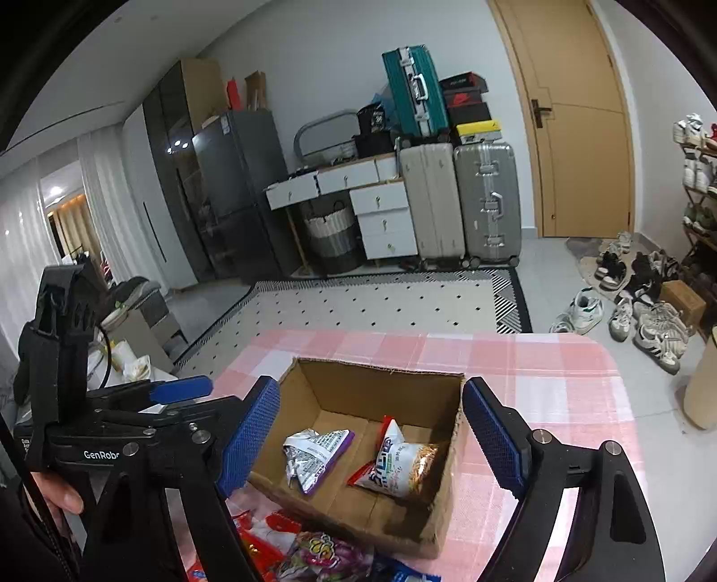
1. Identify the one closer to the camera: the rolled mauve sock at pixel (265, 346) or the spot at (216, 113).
I can't find the rolled mauve sock in this picture.
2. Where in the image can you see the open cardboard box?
(381, 374)
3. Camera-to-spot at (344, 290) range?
1.76 metres
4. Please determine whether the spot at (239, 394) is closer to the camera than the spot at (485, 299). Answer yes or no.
yes
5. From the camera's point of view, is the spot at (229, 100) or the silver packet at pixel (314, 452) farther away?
the spot at (229, 100)
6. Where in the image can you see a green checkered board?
I can't see the green checkered board here.
